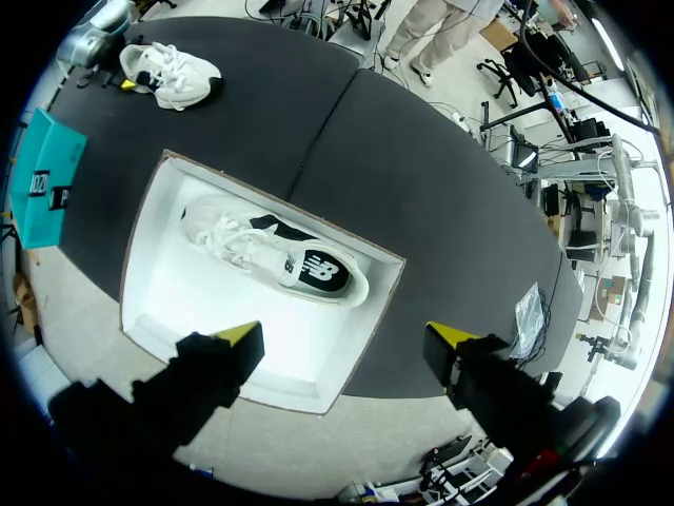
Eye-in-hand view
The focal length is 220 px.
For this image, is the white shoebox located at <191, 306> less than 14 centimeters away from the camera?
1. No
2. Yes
1

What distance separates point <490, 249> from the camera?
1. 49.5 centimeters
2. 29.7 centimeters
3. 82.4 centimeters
1

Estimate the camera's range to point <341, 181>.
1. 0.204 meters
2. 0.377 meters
2

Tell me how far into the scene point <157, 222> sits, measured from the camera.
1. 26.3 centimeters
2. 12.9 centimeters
1

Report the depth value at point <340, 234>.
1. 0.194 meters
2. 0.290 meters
2

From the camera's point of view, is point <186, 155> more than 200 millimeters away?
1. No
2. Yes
2

